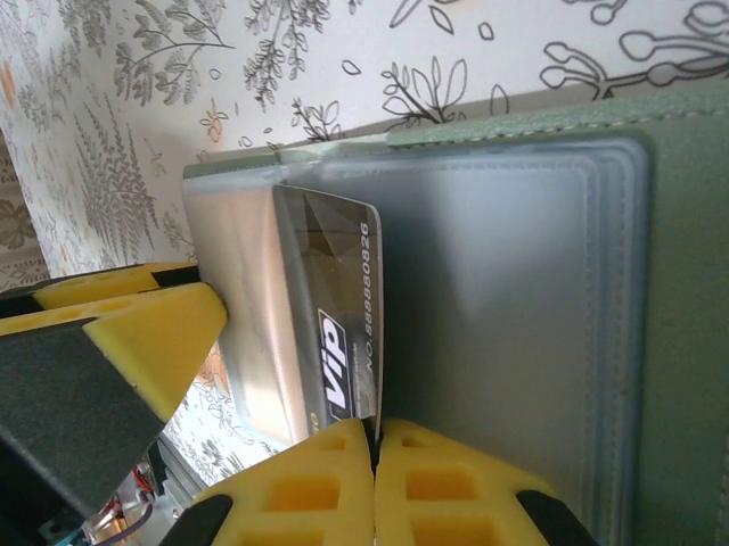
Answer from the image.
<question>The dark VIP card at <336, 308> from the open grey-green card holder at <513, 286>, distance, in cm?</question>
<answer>Around 4.3 cm.</answer>
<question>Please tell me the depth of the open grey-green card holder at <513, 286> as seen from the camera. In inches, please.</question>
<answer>Around 2.8 in.</answer>
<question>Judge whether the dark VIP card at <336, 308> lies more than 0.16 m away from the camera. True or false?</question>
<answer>False.</answer>
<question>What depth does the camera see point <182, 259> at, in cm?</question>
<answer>Around 19.9 cm.</answer>
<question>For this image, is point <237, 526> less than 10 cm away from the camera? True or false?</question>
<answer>True.</answer>
